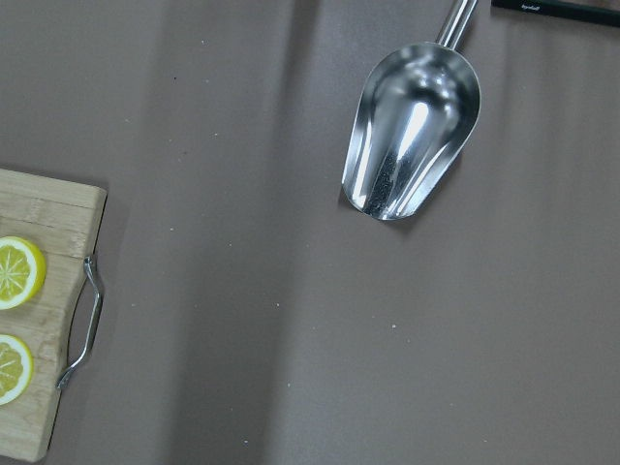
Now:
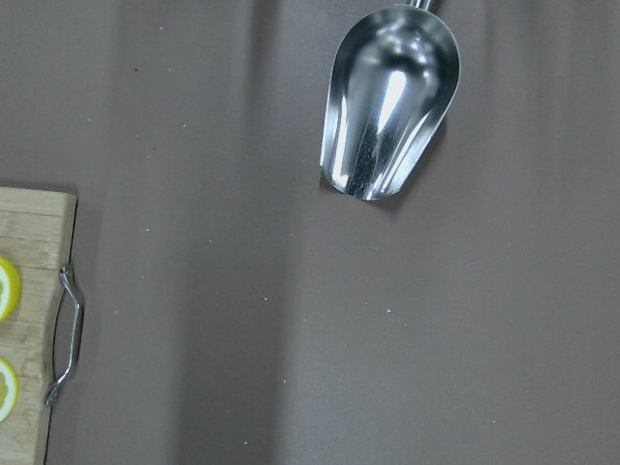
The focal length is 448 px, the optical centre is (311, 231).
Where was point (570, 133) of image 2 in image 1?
[576, 174]
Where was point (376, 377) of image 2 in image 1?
[376, 389]
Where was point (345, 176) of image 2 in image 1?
[363, 196]
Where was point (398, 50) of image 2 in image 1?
[423, 84]
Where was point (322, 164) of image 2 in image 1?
[343, 182]
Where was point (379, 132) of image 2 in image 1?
[399, 157]
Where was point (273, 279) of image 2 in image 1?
[286, 286]
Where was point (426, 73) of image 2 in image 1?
[448, 107]
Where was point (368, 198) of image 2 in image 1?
[384, 218]
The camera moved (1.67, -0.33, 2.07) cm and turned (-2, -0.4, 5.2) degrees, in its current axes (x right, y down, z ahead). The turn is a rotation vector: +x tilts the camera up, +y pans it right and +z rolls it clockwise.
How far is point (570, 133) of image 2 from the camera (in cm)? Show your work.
In image 1: (576, 174)
Lens distortion: small
With the camera's turn undone = (576, 174) rotated by (2, 0.4, -5.2) degrees = (575, 134)
Disparity in x = 575 - 570 = 5 px, too small to triangulate
Depth ≈ 37.0 cm
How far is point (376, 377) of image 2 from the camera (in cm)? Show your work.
In image 1: (376, 389)
Lens distortion: small
With the camera's turn undone = (376, 389) rotated by (2, 0.4, -5.2) degrees = (392, 365)
Disparity in x = 392 - 376 = 16 px
Pixels from centre = 392 - 311 = 81 px
Depth = (focal length × move right - pixels from centre × move ahead) / disparity = (448 × 1.67 - 81 × 2.07) / 16 = (748.16 - 167.67) / 16 = 580.49 / 16 = 36.3 cm
